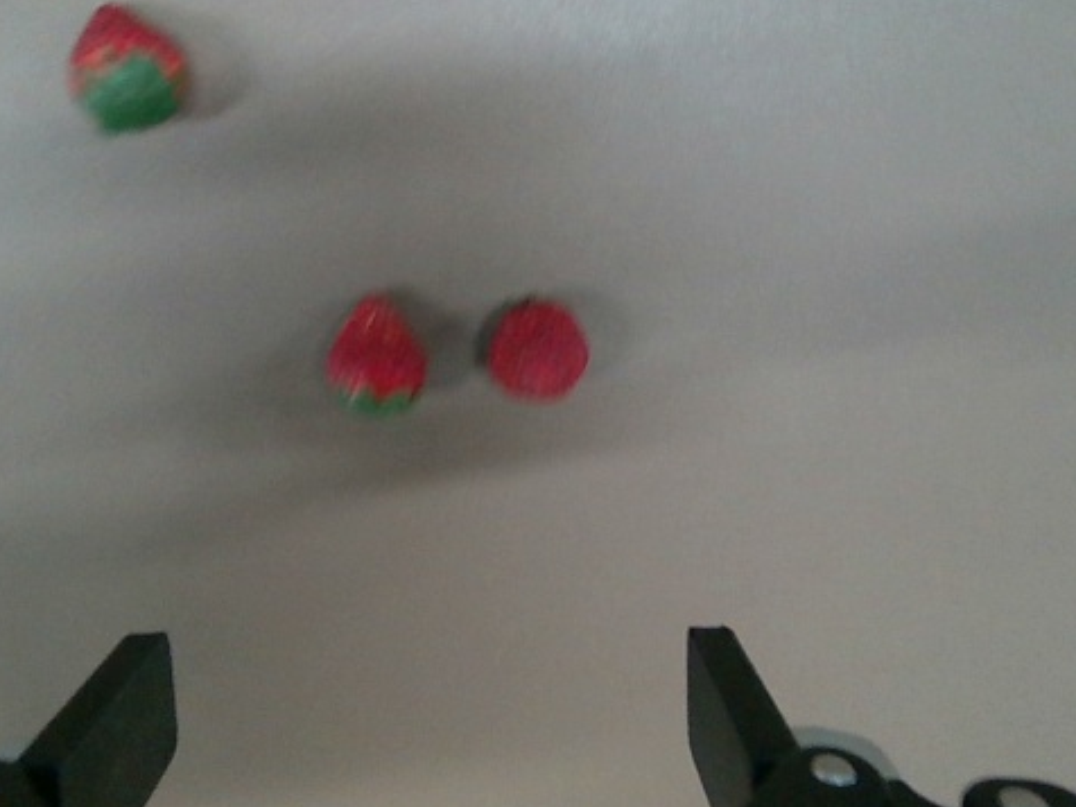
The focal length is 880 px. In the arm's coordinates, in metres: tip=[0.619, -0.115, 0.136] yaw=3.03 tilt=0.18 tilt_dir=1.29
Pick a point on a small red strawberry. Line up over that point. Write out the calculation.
Small red strawberry: pixel (376, 358)
Where the gripper would land: (465, 382)
Offset right in the picture ≈ -0.026 m
Offset up in the picture ≈ 0.016 m
Picture right, in the arm's axes = (cos(yaw), sin(yaw)) = (cos(3.03), sin(3.03)) = (-0.994, 0.111)
Picture up, in the arm's axes = (-sin(yaw), cos(yaw)) = (-0.111, -0.994)
Move = offset right × picture right + offset up × picture up = -0.026 × (-0.994, 0.111) + 0.016 × (-0.111, -0.994) = (0.024, -0.019) m
New position = tip + move = (0.619, -0.115) + (0.024, -0.019) = (0.643, -0.134) m
Length of the move = √(0.024² + (-0.019)²) = 0.031 m
Already lined up (within 0.02 m)? 0.031 ≥ 0.02, so no
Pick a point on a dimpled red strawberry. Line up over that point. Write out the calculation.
Dimpled red strawberry: pixel (129, 68)
Where the gripper would land: (465, 382)
Offset right in the picture ≈ -0.092 m
Offset up in the picture ≈ 0.104 m
Picture right, in the arm's axes = (cos(yaw), sin(yaw)) = (cos(3.03), sin(3.03)) = (-0.994, 0.111)
Picture up, in the arm's axes = (-sin(yaw), cos(yaw)) = (-0.111, -0.994)
Move = offset right × picture right + offset up × picture up = -0.092 × (-0.994, 0.111) + 0.104 × (-0.111, -0.994) = (0.080, -0.114) m
New position = tip + move = (0.619, -0.115) + (0.080, -0.114) = (0.699, -0.229) m
Length of the move = √(0.080² + (-0.114)²) = 0.139 m
Already lined up (within 0.02 m)? 0.139 ≥ 0.02, so no
